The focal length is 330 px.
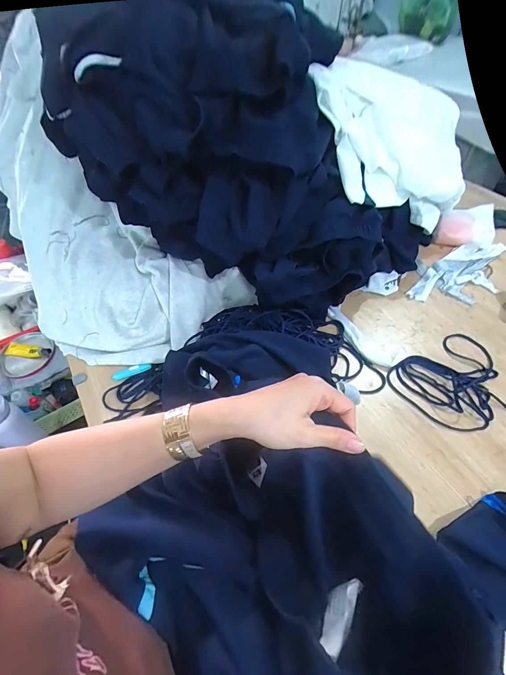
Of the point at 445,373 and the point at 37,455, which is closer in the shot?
the point at 37,455

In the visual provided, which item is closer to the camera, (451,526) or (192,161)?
(451,526)

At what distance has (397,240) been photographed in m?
0.666

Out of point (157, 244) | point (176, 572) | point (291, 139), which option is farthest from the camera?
point (157, 244)

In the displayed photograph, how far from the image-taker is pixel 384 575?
0.338 meters

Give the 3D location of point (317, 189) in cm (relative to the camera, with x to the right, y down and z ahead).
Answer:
(10.7, -24.4, 54.0)

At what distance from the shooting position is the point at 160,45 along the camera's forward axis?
419 mm

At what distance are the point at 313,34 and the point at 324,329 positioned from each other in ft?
1.746

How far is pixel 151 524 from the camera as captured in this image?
390 millimetres

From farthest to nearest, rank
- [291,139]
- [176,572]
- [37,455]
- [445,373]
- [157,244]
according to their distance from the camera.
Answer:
[157,244] → [445,373] → [291,139] → [176,572] → [37,455]

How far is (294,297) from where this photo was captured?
57.9cm

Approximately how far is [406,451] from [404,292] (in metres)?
0.347

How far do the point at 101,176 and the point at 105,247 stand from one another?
5.37 inches

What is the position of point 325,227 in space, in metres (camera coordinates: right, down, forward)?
(0.128, -0.193, 0.575)

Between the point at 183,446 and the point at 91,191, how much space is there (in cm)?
54.8

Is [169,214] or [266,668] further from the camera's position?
[169,214]

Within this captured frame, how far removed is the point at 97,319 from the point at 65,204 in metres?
0.257

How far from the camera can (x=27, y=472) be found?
28.6 cm

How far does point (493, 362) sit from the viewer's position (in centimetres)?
57.7

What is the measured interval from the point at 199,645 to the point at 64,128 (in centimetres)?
74.3

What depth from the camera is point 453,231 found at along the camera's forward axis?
762 millimetres

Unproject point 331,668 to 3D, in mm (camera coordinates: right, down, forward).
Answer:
(64, 271, 269)

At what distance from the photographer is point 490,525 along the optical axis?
0.420 m
